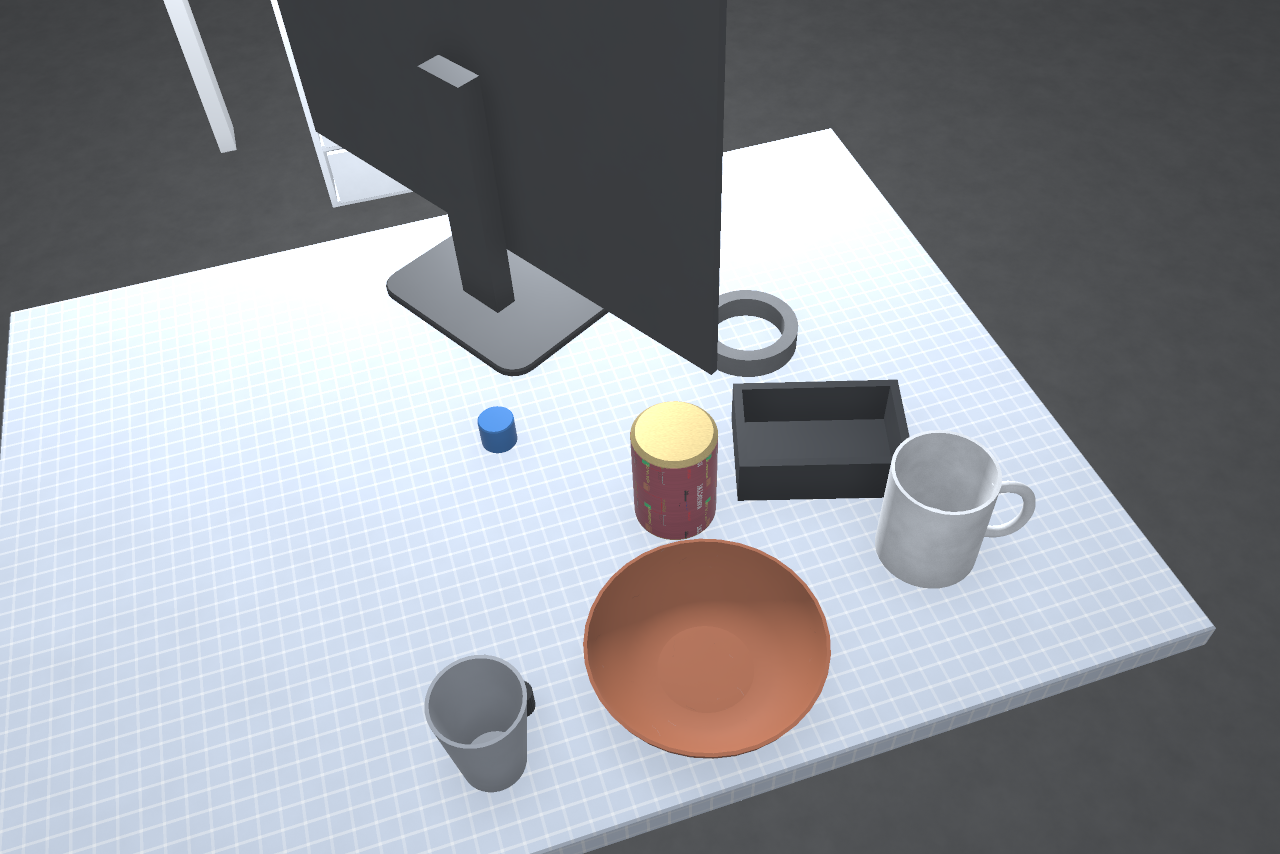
1. How far back from the lens is point (987, 41)? Roughly is fine.
It's roughly 117 in from the lens.
2. How far away from the viewer does the tray at (815, 434) sit? Roughly is fine.
Somewhere near 42 in.
3. Camera-to-cylinder at (497, 429) range? Roughly is fine.
I'd say 41 in.
4. Depth to the cup at (479, 716), please. Roughly is fine.
That's 34 in.
5. Estimate the distance from the camera to point (498, 249). Roughly is fine.
I'd estimate 44 in.
6. Which one is more distant from the lens: the mug at (943, 485) or point (774, 313)?
Point (774, 313) is further.
7. in the picture how much farther away point (1157, 413) is than point (587, 226)
Roughly is fine.
43 in more distance.
8. Can you tell how far point (1177, 591) is from the camera? Roughly is fine.
Somewhere near 37 in.
